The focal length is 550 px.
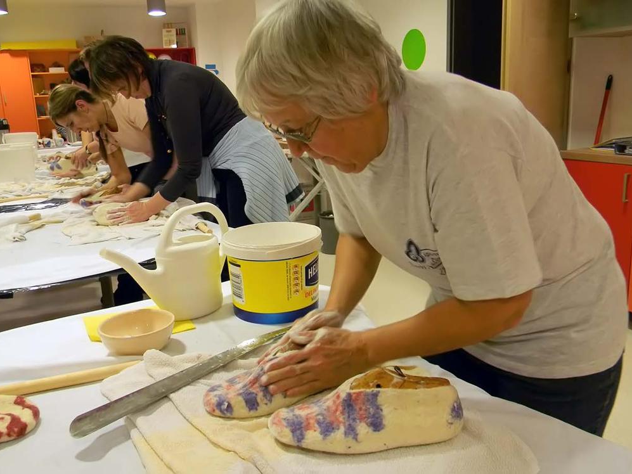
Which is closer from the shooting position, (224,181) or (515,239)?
(515,239)

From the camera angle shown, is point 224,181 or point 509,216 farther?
point 224,181

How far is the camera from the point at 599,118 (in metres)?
3.12

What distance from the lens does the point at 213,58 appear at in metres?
8.12

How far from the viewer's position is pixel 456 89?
30.1 inches

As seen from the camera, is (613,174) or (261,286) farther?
(613,174)

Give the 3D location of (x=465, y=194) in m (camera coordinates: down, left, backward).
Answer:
(-0.06, -0.19, -0.71)

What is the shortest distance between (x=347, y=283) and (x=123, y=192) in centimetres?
171

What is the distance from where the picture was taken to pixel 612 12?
2719 millimetres

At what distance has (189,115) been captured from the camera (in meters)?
1.98

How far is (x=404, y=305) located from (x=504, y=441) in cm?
248

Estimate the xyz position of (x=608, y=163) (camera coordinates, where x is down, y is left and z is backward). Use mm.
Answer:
(-355, -1422, -2645)

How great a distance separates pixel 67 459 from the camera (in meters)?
0.74

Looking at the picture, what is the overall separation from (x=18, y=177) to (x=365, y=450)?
9.78 ft

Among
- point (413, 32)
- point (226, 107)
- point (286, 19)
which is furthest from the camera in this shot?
point (413, 32)

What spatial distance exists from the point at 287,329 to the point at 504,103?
0.58m

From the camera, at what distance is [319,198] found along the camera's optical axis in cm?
510

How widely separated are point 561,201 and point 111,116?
86.1 inches

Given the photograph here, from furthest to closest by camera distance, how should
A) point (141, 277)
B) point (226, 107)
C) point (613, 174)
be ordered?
1. point (613, 174)
2. point (226, 107)
3. point (141, 277)

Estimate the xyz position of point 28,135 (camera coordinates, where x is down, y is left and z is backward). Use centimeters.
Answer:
(-79, 225, -430)

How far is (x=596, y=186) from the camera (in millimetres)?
2729

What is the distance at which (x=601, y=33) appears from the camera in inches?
108

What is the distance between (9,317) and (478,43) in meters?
3.24
